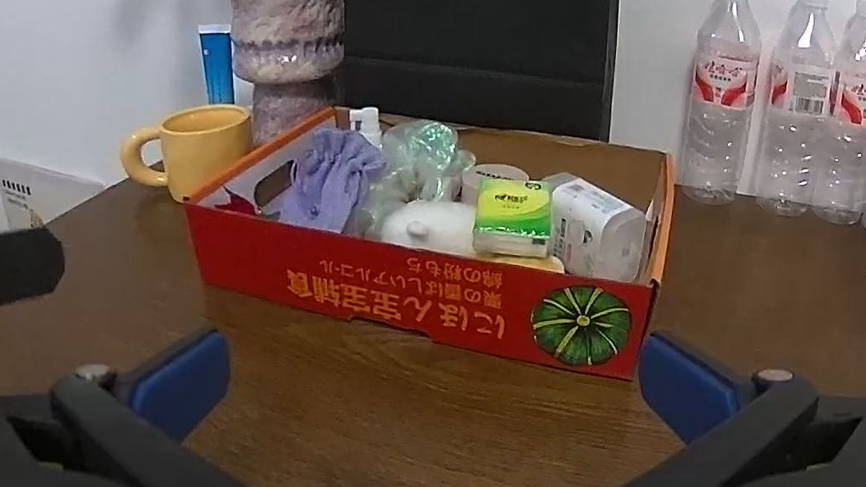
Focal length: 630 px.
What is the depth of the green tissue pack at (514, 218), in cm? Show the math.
Actual span ≈ 4.9 cm
Endpoints: (474, 215), (550, 221)
Apparent span = √((550 − 474)² + (221 − 215)²) = 76 px
Distance = focal length × actual span / apparent span = 630 × 4.9 / 76 = 40.6 cm
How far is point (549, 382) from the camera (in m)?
0.361
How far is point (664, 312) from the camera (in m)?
0.429
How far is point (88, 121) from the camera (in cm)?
97.3
